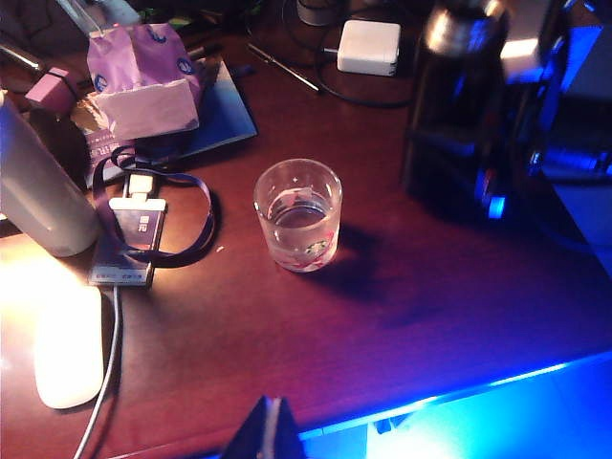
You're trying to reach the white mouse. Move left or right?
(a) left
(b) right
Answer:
(a)
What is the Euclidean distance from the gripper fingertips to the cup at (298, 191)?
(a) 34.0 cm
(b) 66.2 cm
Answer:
(a)
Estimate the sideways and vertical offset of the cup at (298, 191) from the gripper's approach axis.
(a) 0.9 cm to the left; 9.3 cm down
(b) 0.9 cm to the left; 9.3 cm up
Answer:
(a)
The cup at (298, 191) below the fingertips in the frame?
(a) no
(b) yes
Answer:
(a)
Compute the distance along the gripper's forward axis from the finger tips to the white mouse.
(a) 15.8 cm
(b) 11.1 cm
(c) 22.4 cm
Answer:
(c)
